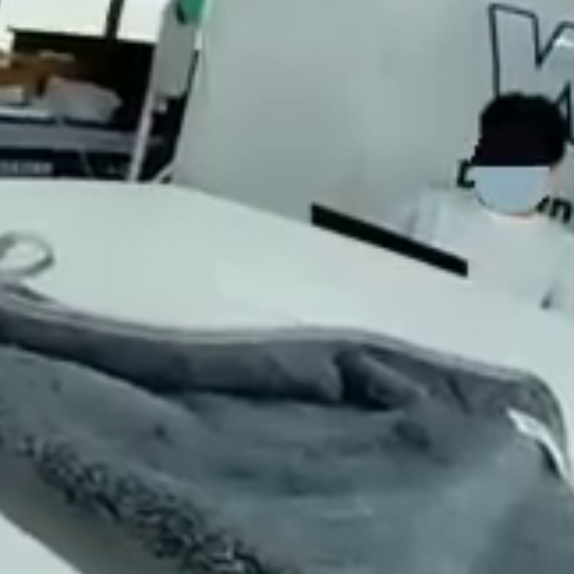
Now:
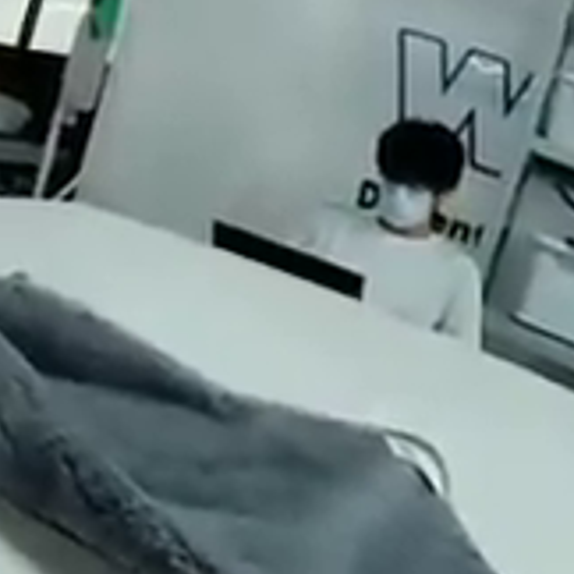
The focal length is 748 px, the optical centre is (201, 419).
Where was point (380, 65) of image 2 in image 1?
[472, 41]
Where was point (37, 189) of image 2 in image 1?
[129, 176]
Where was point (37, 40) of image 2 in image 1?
[123, 30]
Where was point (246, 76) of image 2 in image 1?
[336, 57]
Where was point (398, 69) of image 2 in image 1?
[491, 44]
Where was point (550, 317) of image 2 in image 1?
out of view
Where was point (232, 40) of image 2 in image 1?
[319, 21]
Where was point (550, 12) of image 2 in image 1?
out of view
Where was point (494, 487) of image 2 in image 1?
out of view
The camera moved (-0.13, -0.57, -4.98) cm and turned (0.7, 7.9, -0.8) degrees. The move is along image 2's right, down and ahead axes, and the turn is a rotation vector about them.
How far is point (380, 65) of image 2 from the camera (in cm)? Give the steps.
Match in image 1: (472, 41)
Lens distortion: too large to triangulate
Depth ≈ 251.8 cm
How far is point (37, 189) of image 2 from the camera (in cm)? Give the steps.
Match in image 1: (129, 176)
Lens distortion: too large to triangulate
Depth ≈ 277.3 cm
